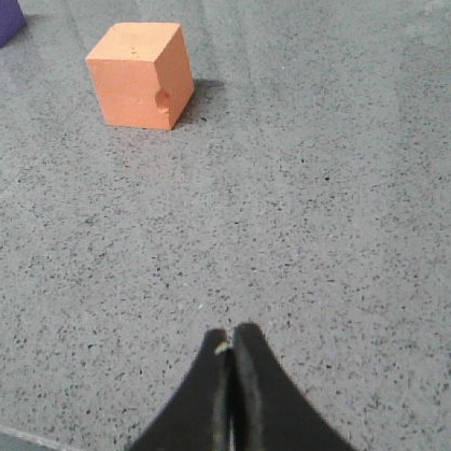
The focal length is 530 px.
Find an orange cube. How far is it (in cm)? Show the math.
Position in the image: (139, 65)
Opposite edges: (139, 23), (139, 126)
Apparent span = 126 − 23 = 103 px
Actual span ≈ 8.3 cm
Distance = focal length × actual span / apparent span = 530 × 8.3 / 103 = 42.7 cm
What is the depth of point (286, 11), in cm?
54.0
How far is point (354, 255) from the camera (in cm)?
30.0
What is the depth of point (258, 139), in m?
0.393
